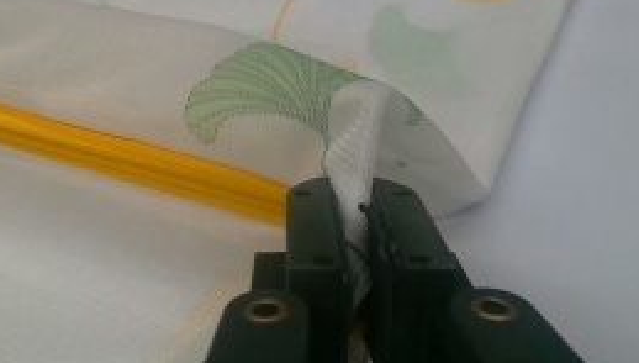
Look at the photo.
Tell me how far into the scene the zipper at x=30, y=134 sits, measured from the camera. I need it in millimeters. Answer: The z-distance from the camera to the zipper at x=30, y=134 is 158 mm.
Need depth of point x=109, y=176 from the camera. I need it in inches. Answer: From where the picture was taken, point x=109, y=176 is about 6.0 in away.
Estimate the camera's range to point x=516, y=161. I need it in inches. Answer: From where the picture was taken, point x=516, y=161 is about 7.2 in away.
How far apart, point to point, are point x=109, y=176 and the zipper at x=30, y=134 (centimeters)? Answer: The distance of point x=109, y=176 from the zipper at x=30, y=134 is about 2.9 cm.
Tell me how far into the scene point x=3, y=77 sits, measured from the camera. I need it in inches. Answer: The camera sees point x=3, y=77 at a depth of 6.4 in.
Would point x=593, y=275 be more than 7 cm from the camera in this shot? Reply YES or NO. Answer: YES
